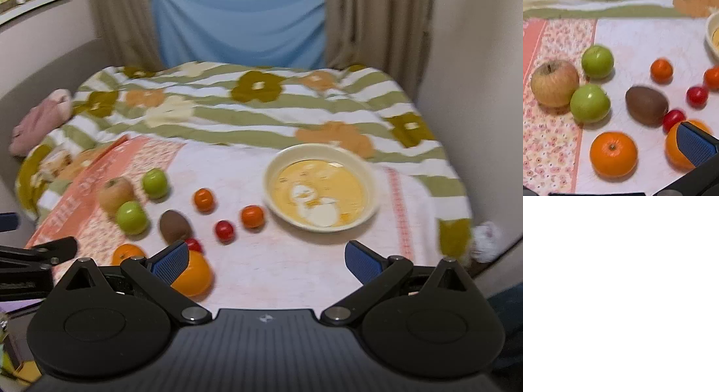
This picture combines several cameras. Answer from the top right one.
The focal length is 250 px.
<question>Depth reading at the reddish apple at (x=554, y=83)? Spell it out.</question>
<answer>Thirty-four centimetres.</answer>
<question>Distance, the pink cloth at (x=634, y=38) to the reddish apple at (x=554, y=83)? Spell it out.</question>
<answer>Twenty centimetres.</answer>
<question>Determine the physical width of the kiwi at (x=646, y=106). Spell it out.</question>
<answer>Six centimetres.</answer>
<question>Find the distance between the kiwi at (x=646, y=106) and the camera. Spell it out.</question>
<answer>Thirty-three centimetres.</answer>
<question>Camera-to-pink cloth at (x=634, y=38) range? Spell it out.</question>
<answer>Forty-seven centimetres.</answer>
